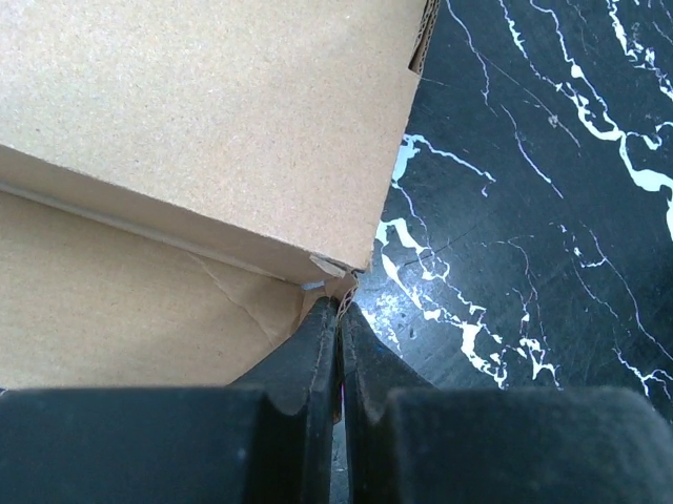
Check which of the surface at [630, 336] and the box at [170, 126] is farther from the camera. The surface at [630, 336]
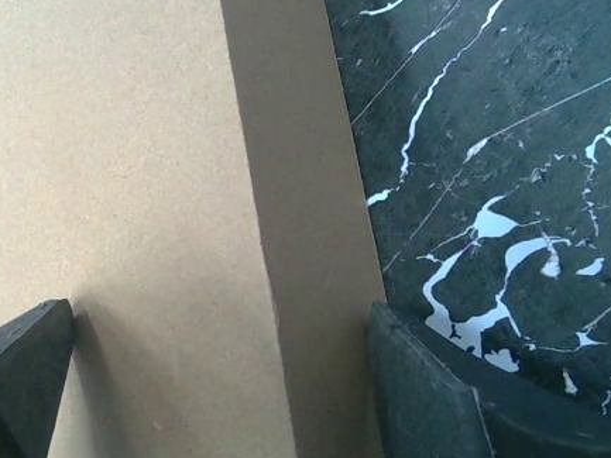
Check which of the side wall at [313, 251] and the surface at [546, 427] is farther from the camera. The side wall at [313, 251]
